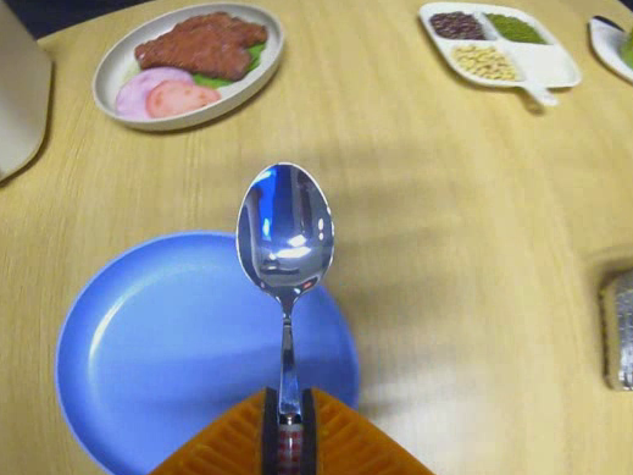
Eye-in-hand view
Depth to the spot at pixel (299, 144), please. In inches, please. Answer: 12.6 in
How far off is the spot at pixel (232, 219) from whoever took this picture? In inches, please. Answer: 11.6 in
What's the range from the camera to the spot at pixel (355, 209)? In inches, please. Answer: 11.4 in
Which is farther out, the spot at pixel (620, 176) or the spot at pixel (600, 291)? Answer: the spot at pixel (620, 176)
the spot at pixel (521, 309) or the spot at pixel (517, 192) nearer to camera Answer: the spot at pixel (521, 309)
